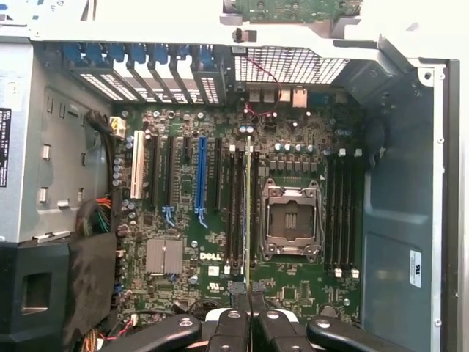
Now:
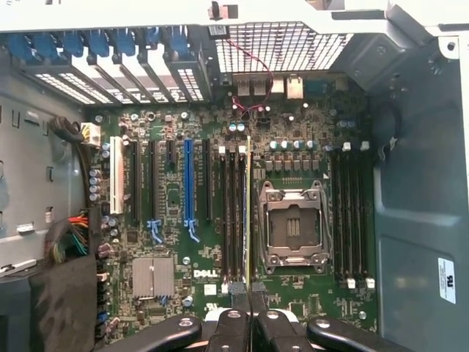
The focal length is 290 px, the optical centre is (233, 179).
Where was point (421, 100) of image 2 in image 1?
[405, 117]
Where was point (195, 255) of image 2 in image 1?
[202, 239]
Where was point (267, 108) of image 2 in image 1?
[274, 114]
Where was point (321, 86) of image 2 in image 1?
[323, 98]
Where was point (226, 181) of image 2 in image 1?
[234, 176]
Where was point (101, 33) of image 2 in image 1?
[141, 44]
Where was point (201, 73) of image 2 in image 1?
[220, 82]
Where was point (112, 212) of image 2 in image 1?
[132, 196]
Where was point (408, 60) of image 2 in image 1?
[395, 83]
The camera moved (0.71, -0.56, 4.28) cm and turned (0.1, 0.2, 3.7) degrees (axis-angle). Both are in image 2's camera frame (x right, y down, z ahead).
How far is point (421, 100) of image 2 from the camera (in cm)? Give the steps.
In image 1: (405, 117)
Lens distortion: small
With the camera's turn undone = (405, 117) rotated by (-0.1, -0.2, -3.7) degrees = (399, 107)
Shift in x = 399 - 421 = -22 px
Pixels from centre = 399 - 233 = 166 px
Depth = (focal length * move right - pixels from centre * move ahead) / shift = (290 * 0.71 - 166 * 4.28) / (-22) = (205.9 - 710.48) / (-22) = -504.58 / (-22) = 22.9 cm
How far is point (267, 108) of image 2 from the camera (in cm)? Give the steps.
In image 1: (274, 114)
Lens distortion: small
With the camera's turn undone = (274, 114) rotated by (-0.1, -0.2, -3.7) degrees = (269, 112)
Shift in y = 112 - 108 = 4 px, too small to triangulate
Depth by eye: about 31.8 cm
